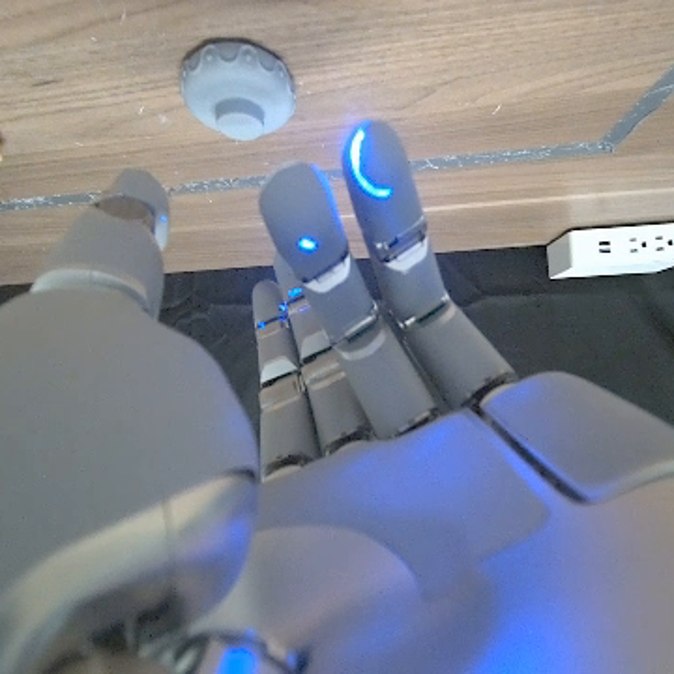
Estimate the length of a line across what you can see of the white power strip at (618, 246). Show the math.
True size ~ 5.6 cm
Edges: (617, 228), (620, 275)
Size in the image = sqrt((620 - 617)**2 + (275 - 228)**2) = 47 px
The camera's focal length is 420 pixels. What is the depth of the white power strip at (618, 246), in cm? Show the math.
Distance from the camera = focal length * true size / size in the image = 420 * 5.6 / 47 = 50.0 cm
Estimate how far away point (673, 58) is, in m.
0.234
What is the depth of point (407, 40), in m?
0.211
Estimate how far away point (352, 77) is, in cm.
23.6
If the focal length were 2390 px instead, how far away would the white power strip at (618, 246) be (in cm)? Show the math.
Distance from the camera = focal length * true size / size in the image = 2390 * 5.6 / 47 = 284.8 cm
